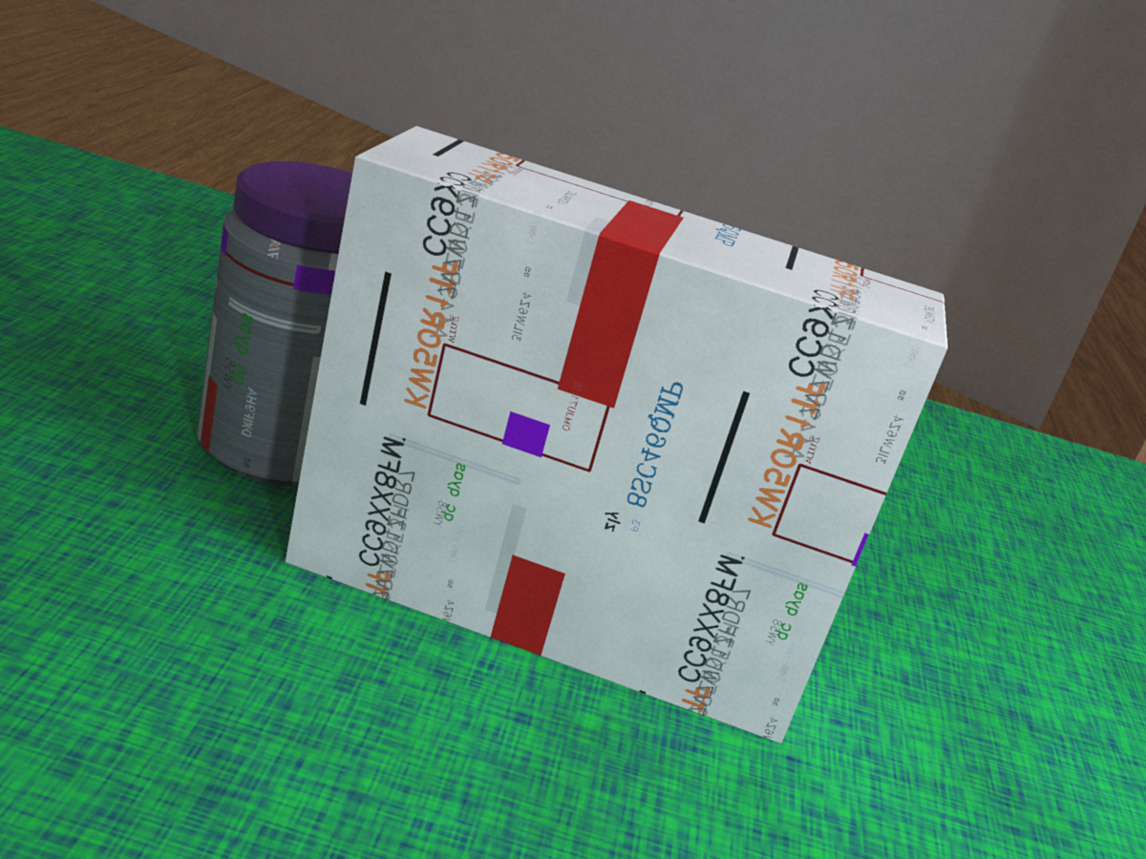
The z-distance from the camera to the jar at [271, 317] is 494 mm.
In the real scene, point [597, 449] and the jar at [271, 317] are separated by 149 mm, point to point.
Point [621, 182] sits 3828 mm from the camera.
From the lens, the box at [604, 425] is about 432 mm away.
From the viewpoint of this photo, point [597, 449] is 436 mm away.
Point [581, 185] lies at roughly 448 mm from the camera.
As far as I can tell, point [606, 492] is 442 mm from the camera.
